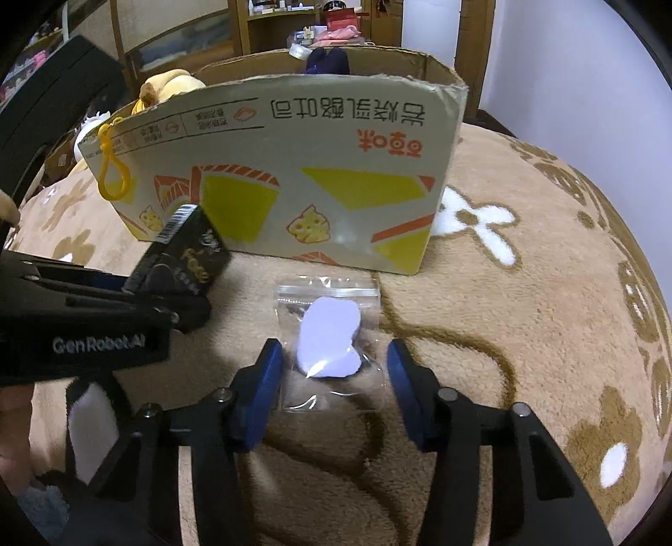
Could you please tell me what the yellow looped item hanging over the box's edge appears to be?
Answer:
A yellow clip or carabiner.
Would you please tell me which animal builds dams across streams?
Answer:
The beaver.
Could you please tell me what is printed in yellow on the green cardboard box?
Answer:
The box is white, with yellow shapes and a cartoon face.
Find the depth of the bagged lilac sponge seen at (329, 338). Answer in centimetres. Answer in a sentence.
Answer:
As far as I can tell, the bagged lilac sponge seen at (329, 338) is 11.8 cm from the camera.
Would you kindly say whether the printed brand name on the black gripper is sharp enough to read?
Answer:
Yes, it reads GenRobot.AI.
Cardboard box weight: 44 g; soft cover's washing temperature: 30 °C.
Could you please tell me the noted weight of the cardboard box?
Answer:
44 g
